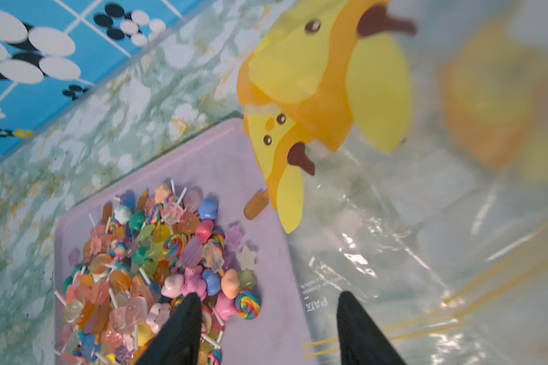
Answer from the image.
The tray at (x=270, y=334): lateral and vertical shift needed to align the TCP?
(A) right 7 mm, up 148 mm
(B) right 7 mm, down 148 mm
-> B
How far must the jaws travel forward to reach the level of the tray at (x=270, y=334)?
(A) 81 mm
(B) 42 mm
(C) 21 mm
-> A
